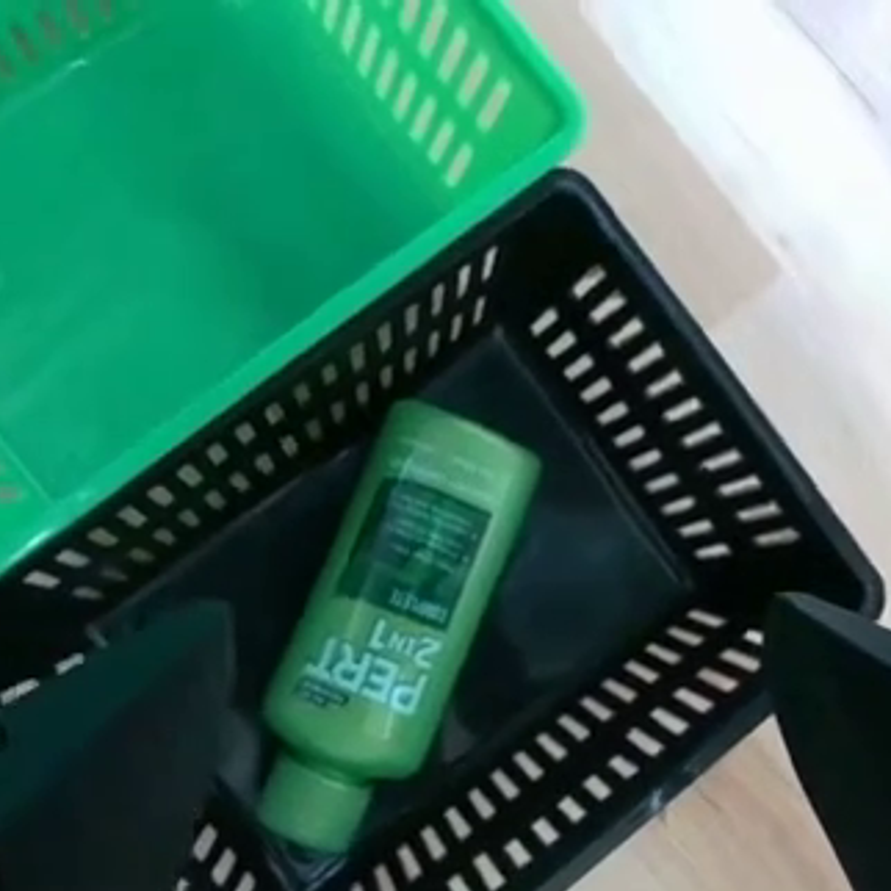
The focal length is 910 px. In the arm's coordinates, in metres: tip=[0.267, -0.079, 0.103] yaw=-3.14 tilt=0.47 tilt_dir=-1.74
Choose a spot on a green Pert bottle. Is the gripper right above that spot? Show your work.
Green Pert bottle: pixel (397, 593)
Spot straight below the gripper: (444, 623)
Offset right in the image ≈ -0.011 m
Offset up in the image ≈ 0.006 m
Image right, in the arm's axes = (cos(yaw), sin(yaw)) = (cos(-3.14), sin(-3.14)) = (-1.000, -0.002)
Image up, in the arm's axes = (-sin(yaw), cos(yaw)) = (0.002, -1.000)
Move = offset right × image right + offset up × image up = -0.011 × (-1.000, -0.002) + 0.006 × (0.002, -1.000) = (0.011, -0.006) m
Goal = tip + move = (0.267, -0.079) + (0.011, -0.006) = (0.278, -0.085) m
Distance to move = √(0.011² + (-0.006)²) = 0.013 m
Lined up (within 0.02 m)? 0.013 < 0.02, so yes
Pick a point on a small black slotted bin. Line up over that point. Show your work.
Small black slotted bin: pixel (659, 416)
Spot straight below the gripper: (444, 623)
Offset right in the image ≈ 0.048 m
Offset up in the image ≈ 0.046 m
Image right, in the arm's axes = (cos(yaw), sin(yaw)) = (cos(-3.14), sin(-3.14)) = (-1.000, -0.002)
Image up, in the arm's axes = (-sin(yaw), cos(yaw)) = (0.002, -1.000)
Move = offset right × image right + offset up × image up = 0.048 × (-1.000, -0.002) + 0.046 × (0.002, -1.000) = (-0.048, -0.046) m
Goal = tip + move = (0.267, -0.079) + (-0.048, -0.046) = (0.219, -0.125) m
Distance to move = √((-0.048)² + (-0.046)²) = 0.066 m
Lined up to begin with (within 0.02 m)? 0.066 ≥ 0.02, so no
